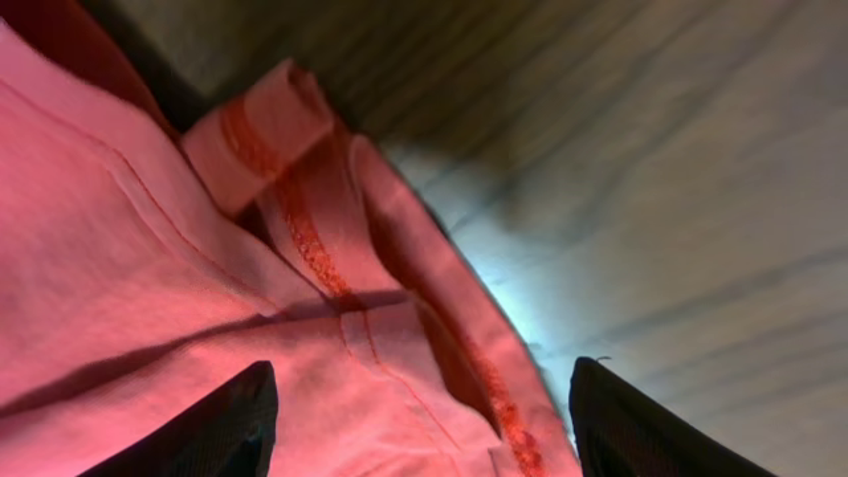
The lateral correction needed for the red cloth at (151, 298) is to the left.
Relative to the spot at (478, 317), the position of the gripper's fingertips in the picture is lower.
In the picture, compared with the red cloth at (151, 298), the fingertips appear lower.
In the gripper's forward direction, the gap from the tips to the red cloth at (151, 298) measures 1.8 centimeters.
